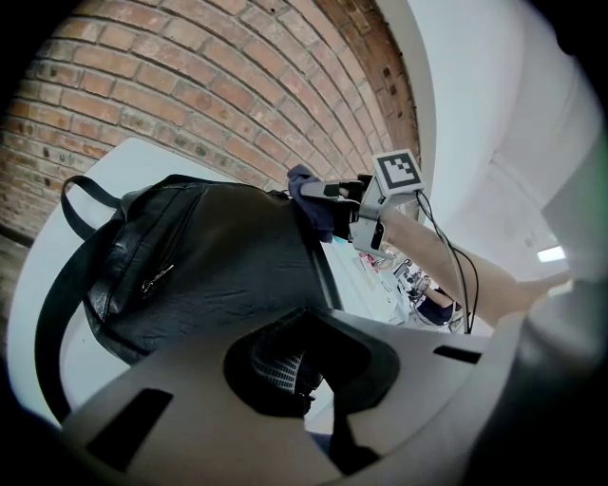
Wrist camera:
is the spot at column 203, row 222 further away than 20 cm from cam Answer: No
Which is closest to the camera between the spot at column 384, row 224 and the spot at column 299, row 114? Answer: The spot at column 384, row 224
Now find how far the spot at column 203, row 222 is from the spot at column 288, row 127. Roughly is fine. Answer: ~39 cm
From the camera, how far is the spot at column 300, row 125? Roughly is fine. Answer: ~37 cm
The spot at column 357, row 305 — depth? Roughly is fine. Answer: ~50 cm
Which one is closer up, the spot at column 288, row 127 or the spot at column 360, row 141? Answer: The spot at column 288, row 127
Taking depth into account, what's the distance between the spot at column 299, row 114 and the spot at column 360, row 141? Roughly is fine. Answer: ~28 cm
